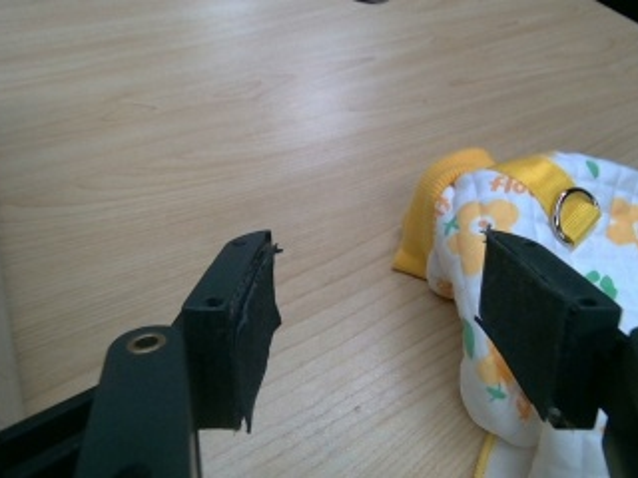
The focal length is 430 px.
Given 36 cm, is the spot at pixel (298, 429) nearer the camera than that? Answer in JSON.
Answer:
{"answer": true}
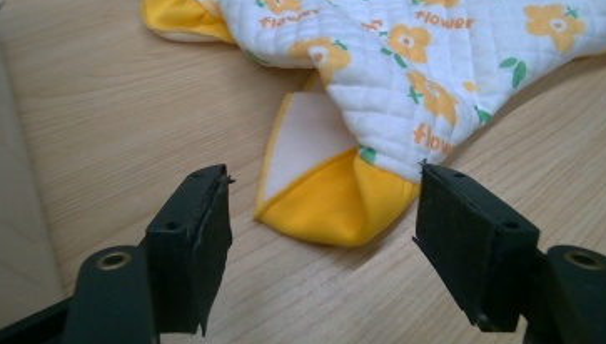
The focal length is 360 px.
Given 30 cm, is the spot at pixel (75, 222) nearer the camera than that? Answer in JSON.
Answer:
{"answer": true}
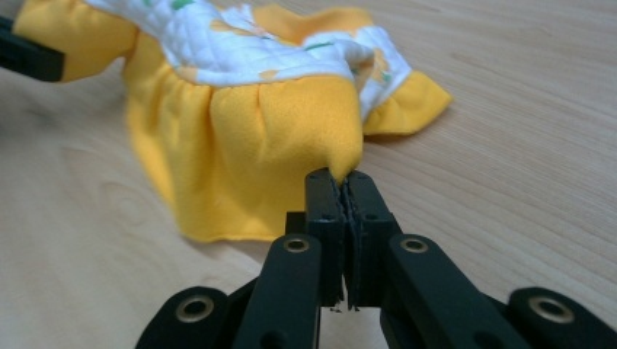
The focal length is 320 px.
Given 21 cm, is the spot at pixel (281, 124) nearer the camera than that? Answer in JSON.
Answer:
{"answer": true}
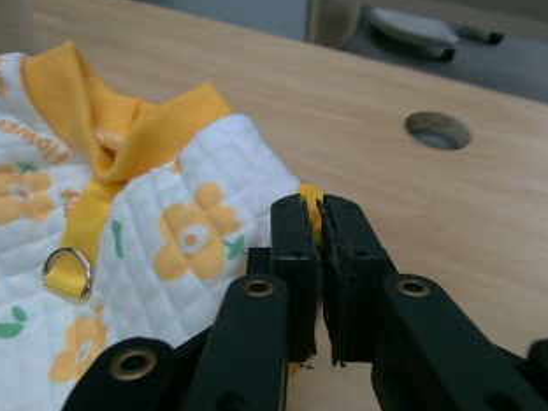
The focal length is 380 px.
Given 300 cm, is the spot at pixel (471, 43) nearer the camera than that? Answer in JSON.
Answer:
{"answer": true}
